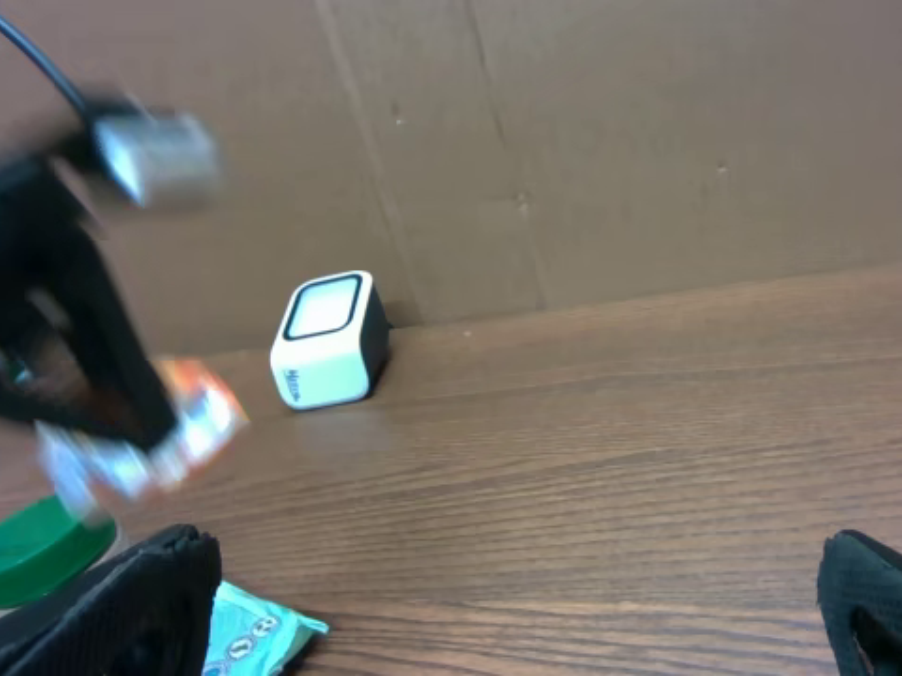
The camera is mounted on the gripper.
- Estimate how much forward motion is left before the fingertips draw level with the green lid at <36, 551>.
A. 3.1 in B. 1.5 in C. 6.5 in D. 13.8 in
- C
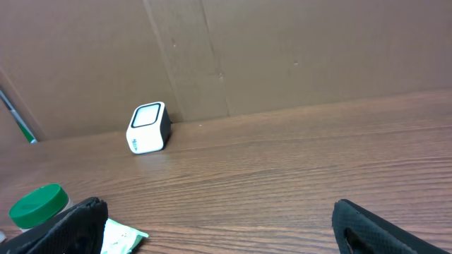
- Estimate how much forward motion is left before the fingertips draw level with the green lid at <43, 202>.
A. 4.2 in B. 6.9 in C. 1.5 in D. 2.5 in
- B
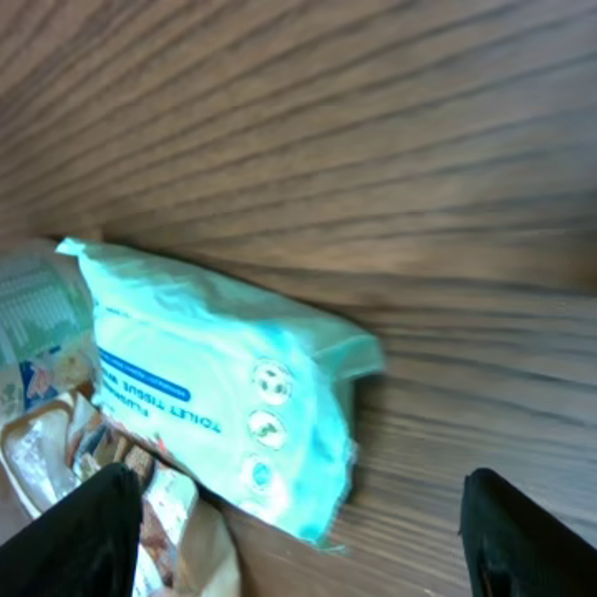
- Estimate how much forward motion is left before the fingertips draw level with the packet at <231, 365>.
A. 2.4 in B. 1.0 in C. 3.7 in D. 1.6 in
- A
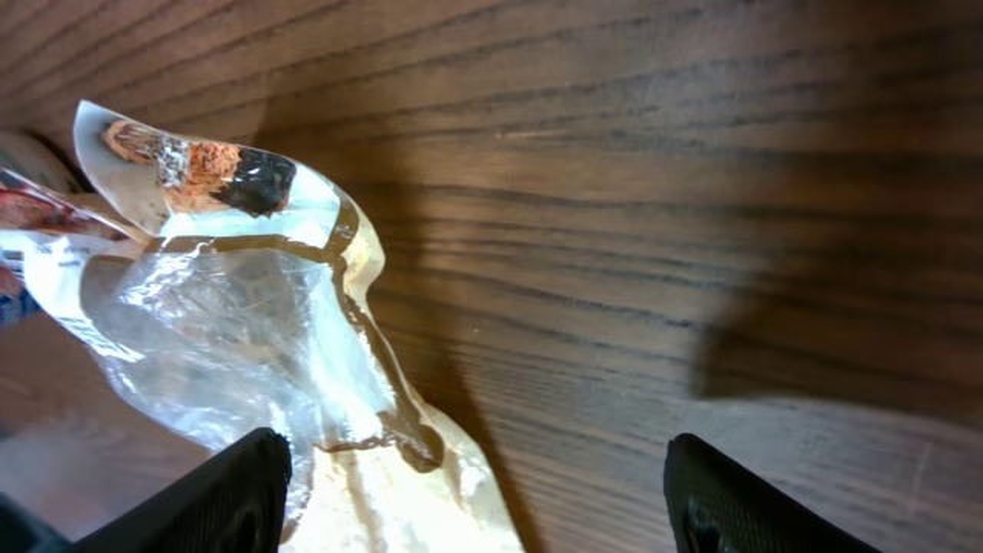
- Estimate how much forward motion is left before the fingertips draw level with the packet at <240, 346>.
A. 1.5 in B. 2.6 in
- A
